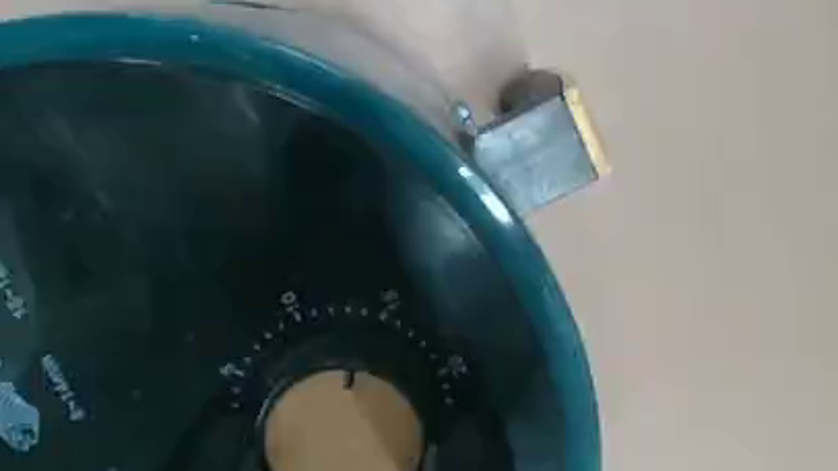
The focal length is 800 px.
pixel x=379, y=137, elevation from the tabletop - 26 cm
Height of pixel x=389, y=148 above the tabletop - 26 cm
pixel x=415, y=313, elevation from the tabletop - 26 cm
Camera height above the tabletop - 42 cm
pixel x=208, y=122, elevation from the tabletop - 26 cm
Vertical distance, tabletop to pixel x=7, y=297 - 26 cm
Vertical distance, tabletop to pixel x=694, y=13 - 0 cm
